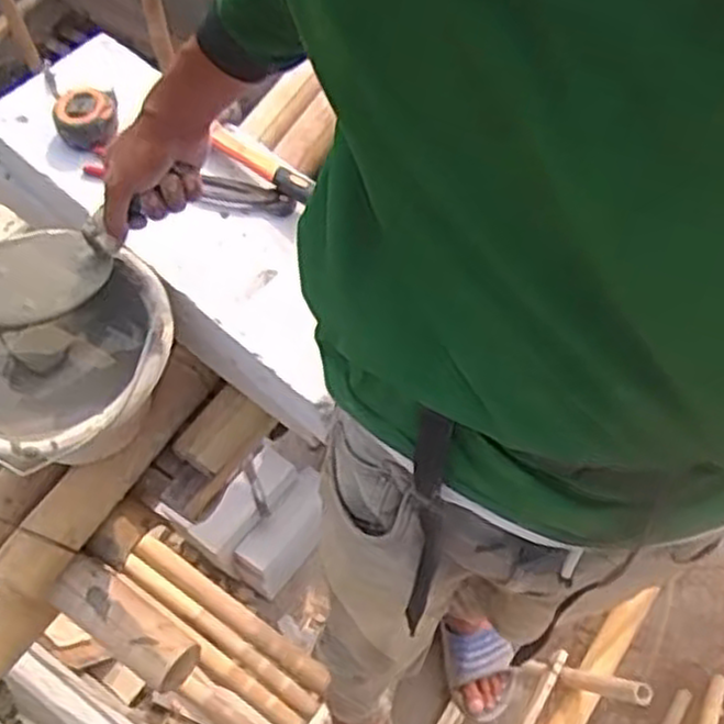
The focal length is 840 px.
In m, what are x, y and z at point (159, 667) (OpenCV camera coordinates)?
(-0.219, 0.331, 0.890)

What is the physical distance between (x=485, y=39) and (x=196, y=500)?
759mm

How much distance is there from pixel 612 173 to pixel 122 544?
0.819 m

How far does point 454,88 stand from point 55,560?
775mm

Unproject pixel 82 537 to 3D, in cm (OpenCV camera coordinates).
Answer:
(-31.3, 19.7, 92.6)

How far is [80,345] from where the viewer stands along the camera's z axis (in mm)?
902

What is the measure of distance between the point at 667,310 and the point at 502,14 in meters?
0.122

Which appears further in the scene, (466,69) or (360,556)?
(360,556)

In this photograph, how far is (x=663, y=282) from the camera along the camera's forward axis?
29.9 cm

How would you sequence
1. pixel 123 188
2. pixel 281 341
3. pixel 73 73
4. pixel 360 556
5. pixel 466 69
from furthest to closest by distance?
1. pixel 73 73
2. pixel 281 341
3. pixel 123 188
4. pixel 360 556
5. pixel 466 69

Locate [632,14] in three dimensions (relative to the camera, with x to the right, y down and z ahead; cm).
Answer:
(7.0, -9.0, 22.7)

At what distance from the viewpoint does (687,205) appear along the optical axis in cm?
26.3

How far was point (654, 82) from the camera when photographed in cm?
23.7

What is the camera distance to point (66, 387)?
88.0 centimetres

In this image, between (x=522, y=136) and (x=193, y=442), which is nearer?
(x=522, y=136)

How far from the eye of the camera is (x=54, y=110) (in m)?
0.972

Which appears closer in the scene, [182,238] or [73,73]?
[182,238]

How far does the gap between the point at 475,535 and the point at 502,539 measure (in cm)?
2.0

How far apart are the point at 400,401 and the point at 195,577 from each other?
2170 mm

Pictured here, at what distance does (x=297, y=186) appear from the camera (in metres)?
0.893

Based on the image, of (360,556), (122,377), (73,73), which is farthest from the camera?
(73,73)

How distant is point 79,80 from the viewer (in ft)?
3.294

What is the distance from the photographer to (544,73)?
0.257 metres
